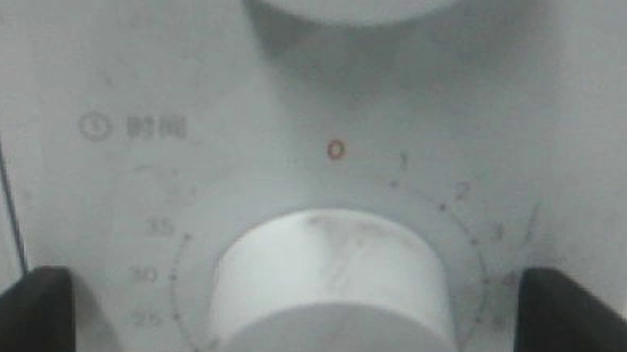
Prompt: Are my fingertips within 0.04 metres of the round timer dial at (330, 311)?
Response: Yes

